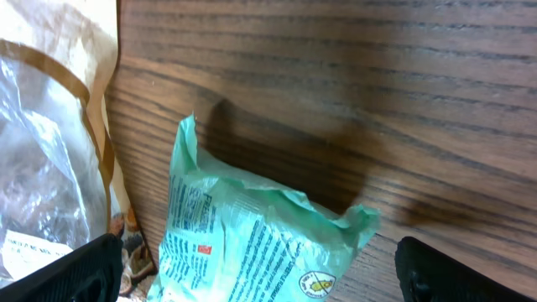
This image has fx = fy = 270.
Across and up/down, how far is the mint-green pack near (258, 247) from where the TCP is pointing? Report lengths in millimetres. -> left 3 mm and up 3 mm
